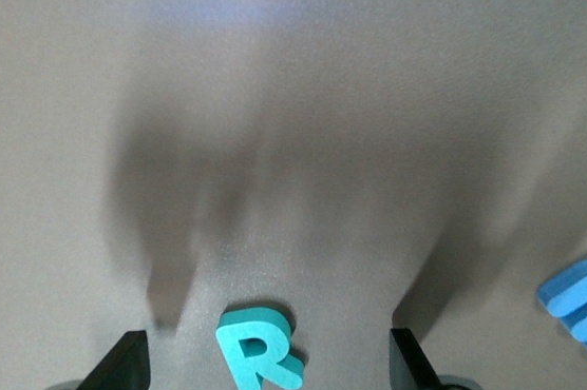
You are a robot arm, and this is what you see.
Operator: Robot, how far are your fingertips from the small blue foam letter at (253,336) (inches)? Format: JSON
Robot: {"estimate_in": 1.0}
